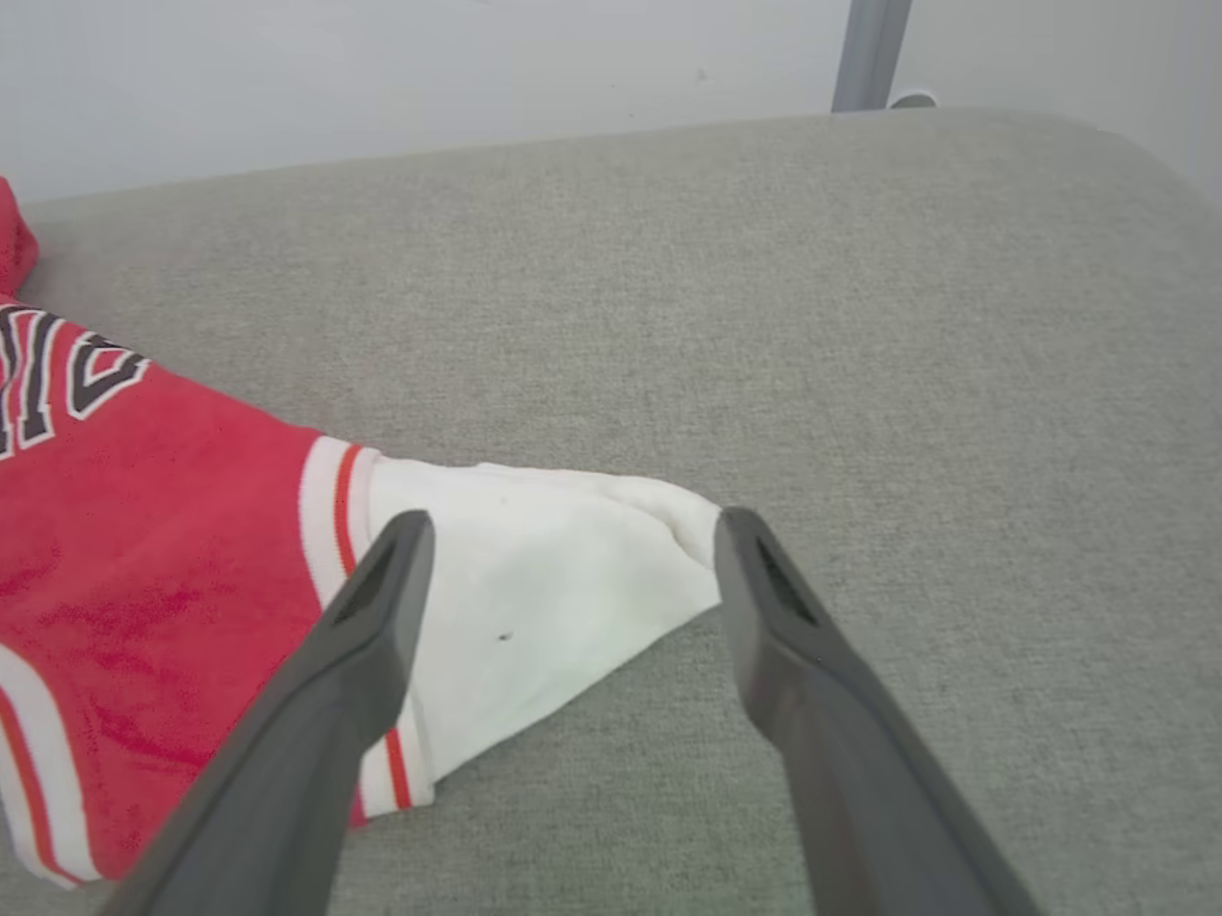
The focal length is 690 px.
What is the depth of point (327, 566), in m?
0.182
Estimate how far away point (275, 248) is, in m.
0.317
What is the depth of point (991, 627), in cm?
18.7
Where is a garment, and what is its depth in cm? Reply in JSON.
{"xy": [13, 549], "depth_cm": 19.8}
